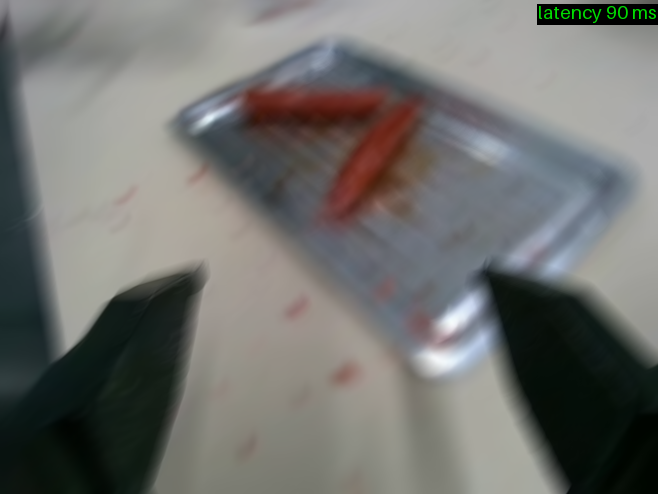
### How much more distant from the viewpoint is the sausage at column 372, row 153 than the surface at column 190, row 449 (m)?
~0.066 m

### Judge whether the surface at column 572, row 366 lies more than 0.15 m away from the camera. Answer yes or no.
no

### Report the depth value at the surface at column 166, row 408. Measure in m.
~0.080 m

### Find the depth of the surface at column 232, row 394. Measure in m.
~0.156 m

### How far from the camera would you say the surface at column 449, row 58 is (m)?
~0.300 m

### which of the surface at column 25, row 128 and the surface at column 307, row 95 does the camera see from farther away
the surface at column 25, row 128

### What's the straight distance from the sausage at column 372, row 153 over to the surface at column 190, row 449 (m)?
~0.156 m

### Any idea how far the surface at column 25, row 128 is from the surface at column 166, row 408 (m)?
~0.296 m

